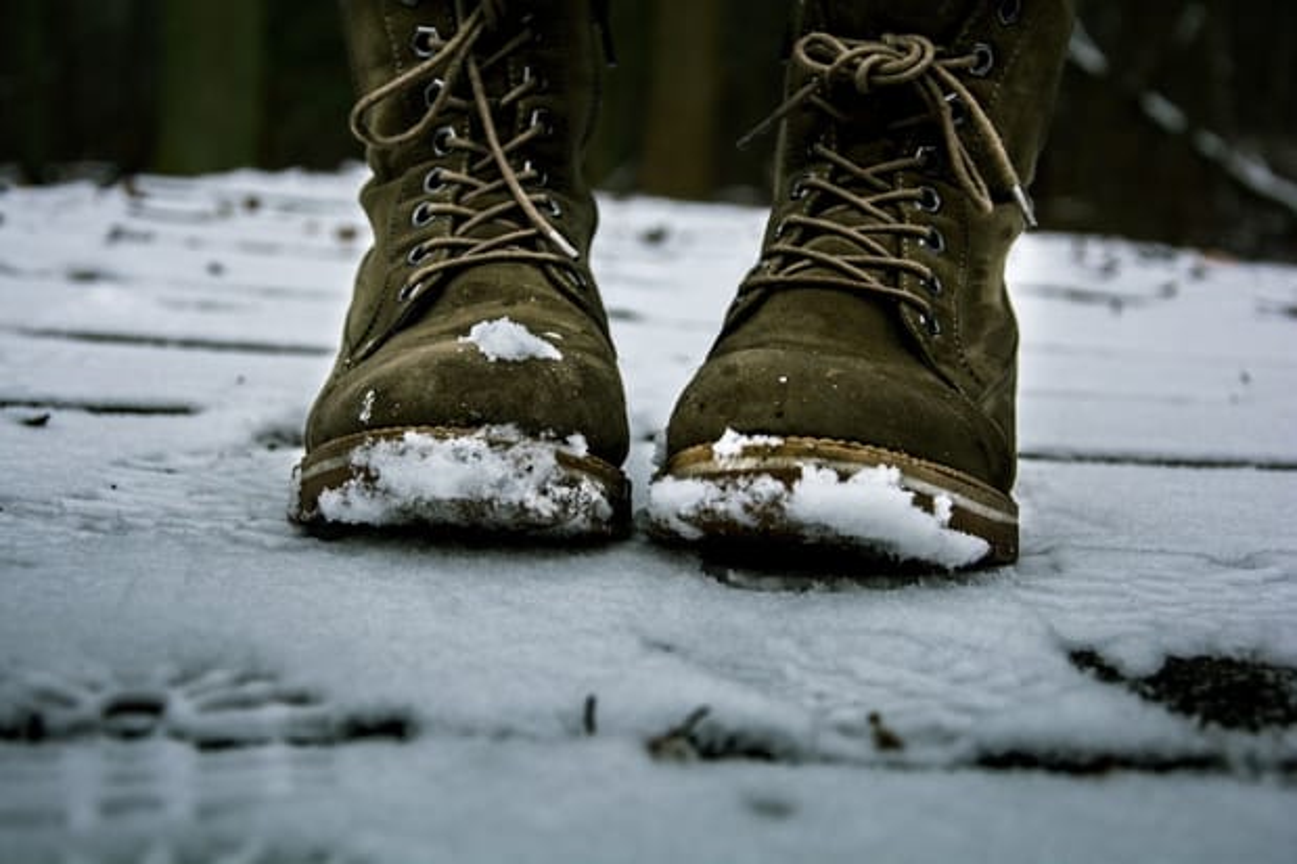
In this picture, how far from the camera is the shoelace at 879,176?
24.3 inches

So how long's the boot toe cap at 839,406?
3.9 inches

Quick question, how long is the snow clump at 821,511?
4.0 inches

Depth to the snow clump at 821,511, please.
20.8 inches

